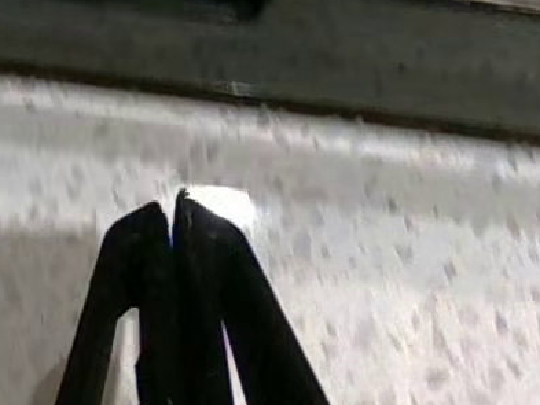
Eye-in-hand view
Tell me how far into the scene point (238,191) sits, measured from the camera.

7.1 inches

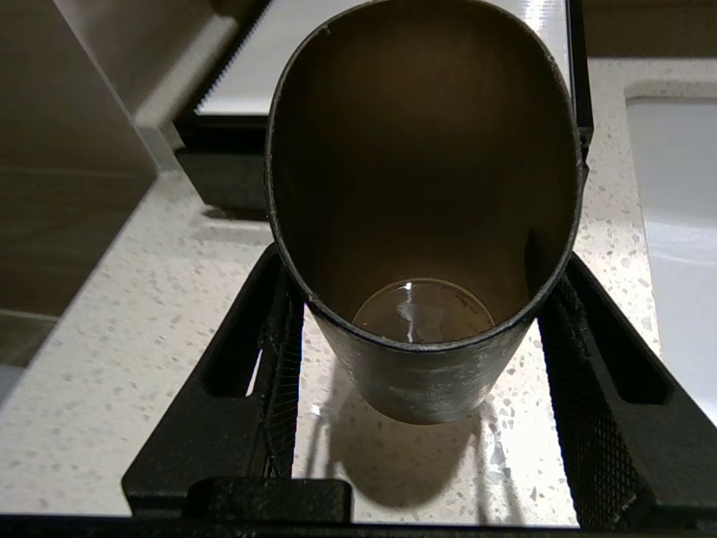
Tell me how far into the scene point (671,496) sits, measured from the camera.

2.7 inches

